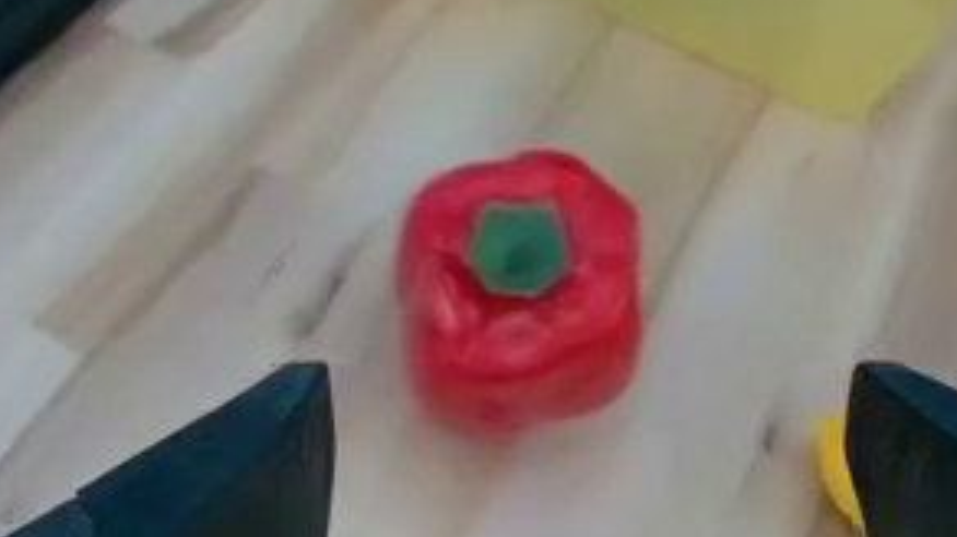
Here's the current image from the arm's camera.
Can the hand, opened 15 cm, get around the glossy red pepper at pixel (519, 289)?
Yes
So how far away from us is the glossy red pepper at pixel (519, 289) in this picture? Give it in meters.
0.291
